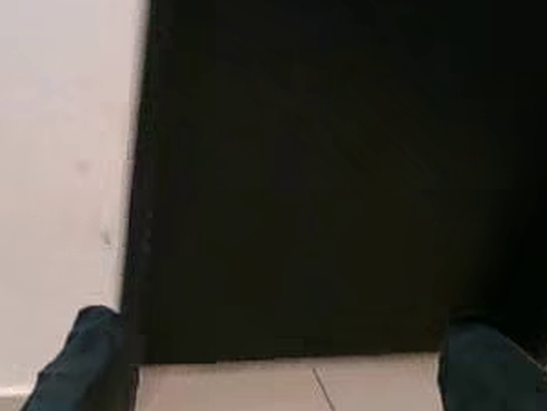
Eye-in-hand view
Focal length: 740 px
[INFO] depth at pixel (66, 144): 92 centimeters.
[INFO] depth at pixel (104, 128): 93 centimeters.
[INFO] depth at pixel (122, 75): 91 centimeters.
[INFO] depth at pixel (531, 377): 9 centimeters.
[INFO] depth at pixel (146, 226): 101 centimeters.
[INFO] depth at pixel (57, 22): 86 centimeters.
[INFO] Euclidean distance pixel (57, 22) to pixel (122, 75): 10 centimeters.
